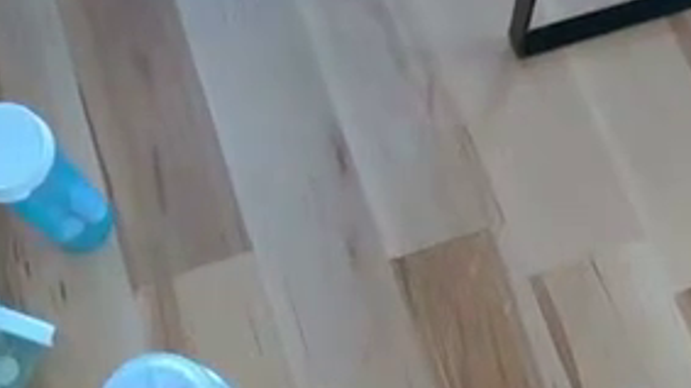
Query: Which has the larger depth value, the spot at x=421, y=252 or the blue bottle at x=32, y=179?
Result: spot at x=421, y=252
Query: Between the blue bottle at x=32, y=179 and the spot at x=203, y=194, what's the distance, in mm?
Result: 70
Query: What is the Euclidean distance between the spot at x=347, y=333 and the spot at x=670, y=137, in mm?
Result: 140
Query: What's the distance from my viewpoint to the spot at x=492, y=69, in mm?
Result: 304
